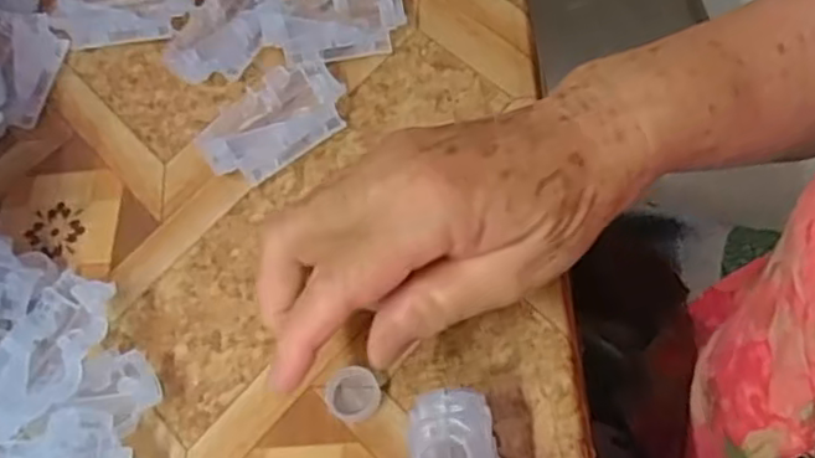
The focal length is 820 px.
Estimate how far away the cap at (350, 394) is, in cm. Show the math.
Endpoints: (323, 394), (383, 394)
Actual span ≈ 2.3 cm
Span in pixels = 383 − 323 = 60 px
Distance = focal length × actual span / span in pixels = 820 × 2.3 / 60 = 31.4 cm
